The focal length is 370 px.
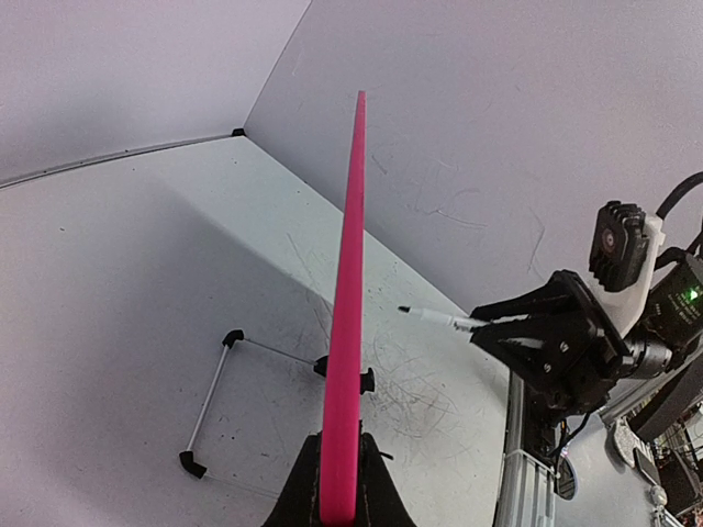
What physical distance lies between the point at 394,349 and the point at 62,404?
407mm

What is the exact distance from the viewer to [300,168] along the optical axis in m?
0.757

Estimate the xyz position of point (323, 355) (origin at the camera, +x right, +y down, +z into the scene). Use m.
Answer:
(-0.022, 0.116, 0.430)

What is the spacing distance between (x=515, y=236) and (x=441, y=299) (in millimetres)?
182

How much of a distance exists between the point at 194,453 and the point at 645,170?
765mm

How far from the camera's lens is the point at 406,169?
677mm

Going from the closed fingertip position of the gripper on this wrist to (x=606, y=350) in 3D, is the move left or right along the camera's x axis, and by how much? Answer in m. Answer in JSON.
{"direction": "right", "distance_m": 0.179}

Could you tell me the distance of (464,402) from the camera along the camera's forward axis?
0.491 meters

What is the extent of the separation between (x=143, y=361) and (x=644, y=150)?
78.5 centimetres

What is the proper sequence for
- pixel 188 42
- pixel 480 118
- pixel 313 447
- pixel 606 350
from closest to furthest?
pixel 313 447, pixel 606 350, pixel 188 42, pixel 480 118

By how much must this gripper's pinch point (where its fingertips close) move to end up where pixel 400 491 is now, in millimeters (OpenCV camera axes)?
(61, 193, 242)

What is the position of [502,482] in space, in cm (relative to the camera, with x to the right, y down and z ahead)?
(21.4, 30.1, 40.5)

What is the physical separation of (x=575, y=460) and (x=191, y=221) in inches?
29.19

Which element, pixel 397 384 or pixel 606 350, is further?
pixel 397 384

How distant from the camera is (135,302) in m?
0.340

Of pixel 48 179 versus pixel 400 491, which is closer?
pixel 400 491

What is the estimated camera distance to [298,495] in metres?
0.063

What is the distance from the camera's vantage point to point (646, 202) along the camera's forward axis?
20.18 inches

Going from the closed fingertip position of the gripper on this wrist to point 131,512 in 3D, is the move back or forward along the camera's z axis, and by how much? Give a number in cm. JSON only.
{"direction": "forward", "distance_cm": 10.8}

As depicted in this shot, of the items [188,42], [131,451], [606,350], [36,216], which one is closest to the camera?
[606,350]

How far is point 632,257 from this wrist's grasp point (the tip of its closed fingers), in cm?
20.5

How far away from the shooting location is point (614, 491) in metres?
0.491

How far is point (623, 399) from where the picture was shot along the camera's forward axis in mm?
646

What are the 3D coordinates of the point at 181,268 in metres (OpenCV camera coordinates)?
(-0.187, 0.014, 0.409)

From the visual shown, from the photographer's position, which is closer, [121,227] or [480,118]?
[121,227]

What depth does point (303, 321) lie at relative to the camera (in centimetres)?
45.3

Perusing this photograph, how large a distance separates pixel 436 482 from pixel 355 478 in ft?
1.253
